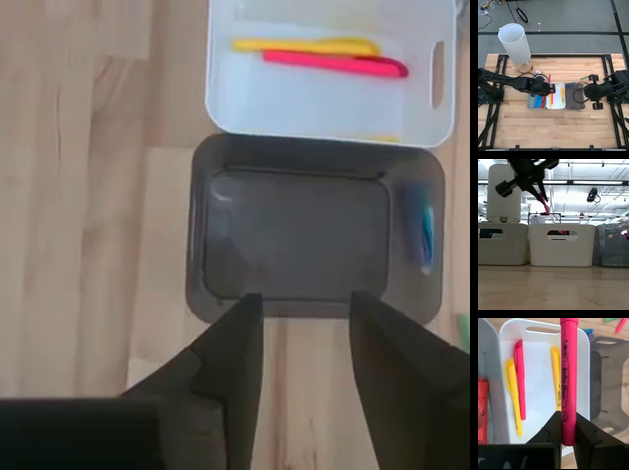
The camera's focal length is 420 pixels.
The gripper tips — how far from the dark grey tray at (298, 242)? about 0.287m
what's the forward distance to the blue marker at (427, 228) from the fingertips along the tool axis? about 0.285m
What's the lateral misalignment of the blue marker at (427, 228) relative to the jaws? right 0.140m
